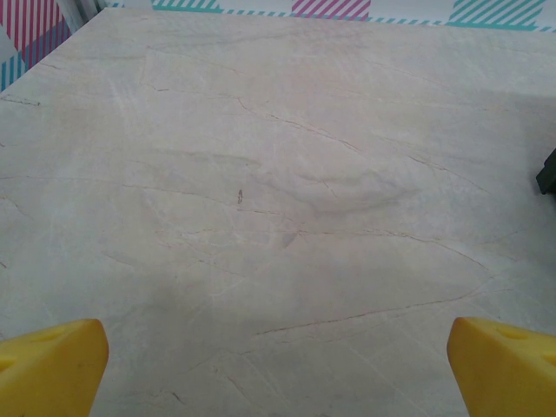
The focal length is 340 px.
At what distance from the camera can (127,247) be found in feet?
0.597

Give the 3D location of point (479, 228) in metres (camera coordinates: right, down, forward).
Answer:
(0.113, 0.011, 0.185)

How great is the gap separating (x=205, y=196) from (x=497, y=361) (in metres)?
0.162

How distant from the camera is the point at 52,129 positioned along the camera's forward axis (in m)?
0.248

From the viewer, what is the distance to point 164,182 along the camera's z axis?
0.211 metres

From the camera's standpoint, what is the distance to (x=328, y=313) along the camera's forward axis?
157 millimetres

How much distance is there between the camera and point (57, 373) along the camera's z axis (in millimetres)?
74

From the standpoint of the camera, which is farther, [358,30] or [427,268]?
[358,30]

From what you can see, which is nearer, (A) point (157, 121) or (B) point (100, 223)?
(B) point (100, 223)

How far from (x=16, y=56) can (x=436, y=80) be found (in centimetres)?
40.7

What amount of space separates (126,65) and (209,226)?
8.08 inches

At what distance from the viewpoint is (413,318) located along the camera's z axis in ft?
0.505

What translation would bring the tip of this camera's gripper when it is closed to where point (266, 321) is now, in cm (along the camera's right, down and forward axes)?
(-0.4, 1.6, 6.2)

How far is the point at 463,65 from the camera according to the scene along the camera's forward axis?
11.66 inches

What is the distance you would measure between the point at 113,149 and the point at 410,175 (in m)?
0.196

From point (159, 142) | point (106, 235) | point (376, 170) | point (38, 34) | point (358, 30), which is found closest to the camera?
point (106, 235)

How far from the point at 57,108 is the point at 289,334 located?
0.249 meters

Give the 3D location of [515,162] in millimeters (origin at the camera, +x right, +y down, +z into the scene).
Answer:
(156, -30, 217)

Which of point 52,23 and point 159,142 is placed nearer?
point 159,142

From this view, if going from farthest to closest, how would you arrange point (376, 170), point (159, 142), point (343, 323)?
1. point (159, 142)
2. point (376, 170)
3. point (343, 323)

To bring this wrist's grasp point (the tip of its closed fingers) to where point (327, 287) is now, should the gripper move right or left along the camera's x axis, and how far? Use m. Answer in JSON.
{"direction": "right", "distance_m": 0.026}

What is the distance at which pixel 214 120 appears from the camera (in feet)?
0.821

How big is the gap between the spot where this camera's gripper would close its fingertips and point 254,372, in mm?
59

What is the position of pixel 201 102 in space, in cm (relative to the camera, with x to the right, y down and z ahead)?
(-5.6, -8.4, 26.6)

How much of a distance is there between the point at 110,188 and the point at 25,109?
0.417ft

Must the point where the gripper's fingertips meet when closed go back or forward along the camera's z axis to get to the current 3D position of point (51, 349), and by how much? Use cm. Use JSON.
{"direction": "back", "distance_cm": 2.0}

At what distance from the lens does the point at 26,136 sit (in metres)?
0.243
